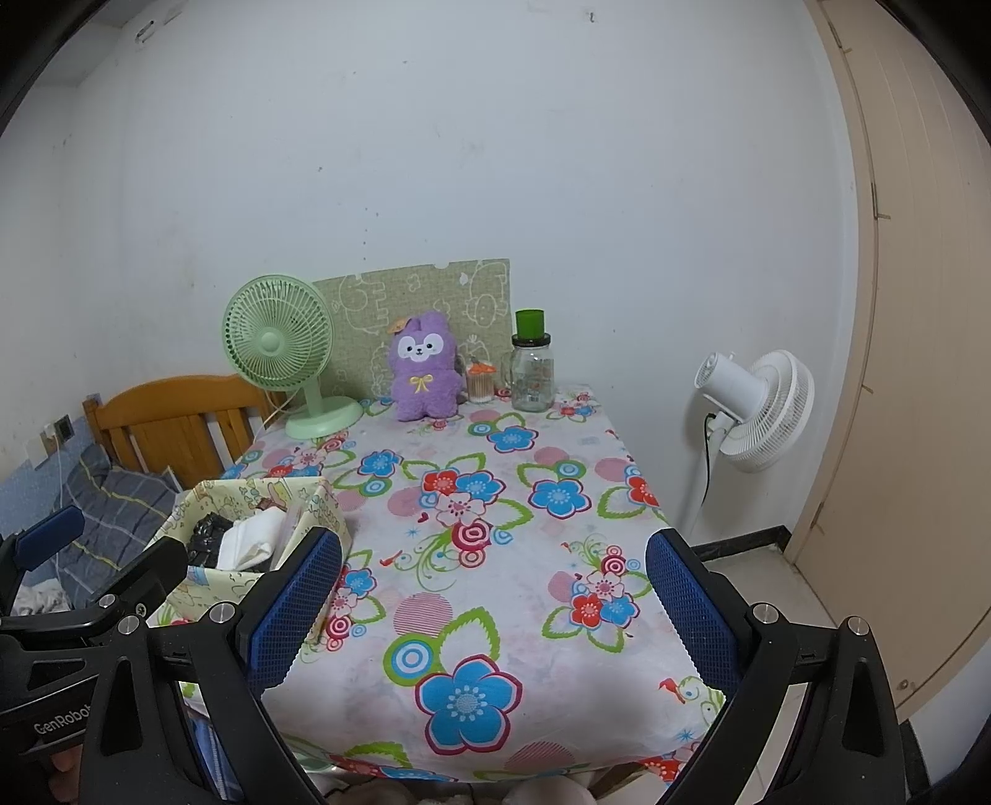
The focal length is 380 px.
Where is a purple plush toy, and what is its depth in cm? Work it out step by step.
Location: (421, 353)
Edges: (392, 369), (454, 362)
Size in pixels = √((454 − 392)² + (369 − 362)²) = 62 px
Actual size ≈ 12.2 cm
Distance from the camera = focal length × actual size ÷ size in pixels = 380 × 12.2 ÷ 62 = 74.8 cm
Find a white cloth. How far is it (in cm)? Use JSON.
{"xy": [249, 543], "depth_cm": 30.2}
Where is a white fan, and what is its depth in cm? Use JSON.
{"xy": [765, 404], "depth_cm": 65.1}
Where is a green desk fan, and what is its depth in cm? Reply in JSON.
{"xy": [277, 322], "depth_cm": 55.4}
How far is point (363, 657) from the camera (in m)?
0.28
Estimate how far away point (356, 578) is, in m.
0.38
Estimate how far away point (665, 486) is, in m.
1.00
